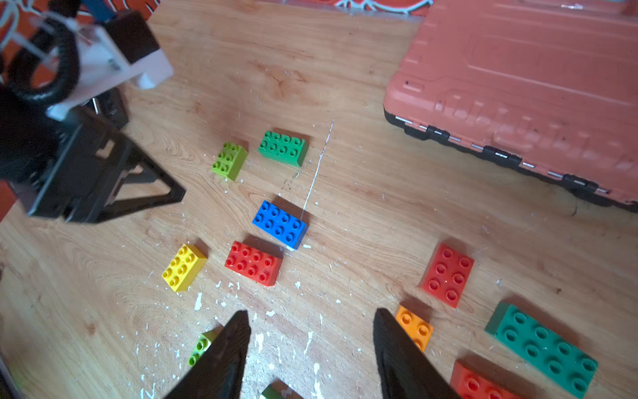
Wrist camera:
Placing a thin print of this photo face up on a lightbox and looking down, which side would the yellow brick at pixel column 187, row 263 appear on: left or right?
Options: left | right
left
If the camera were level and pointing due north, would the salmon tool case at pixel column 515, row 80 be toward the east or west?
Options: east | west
east
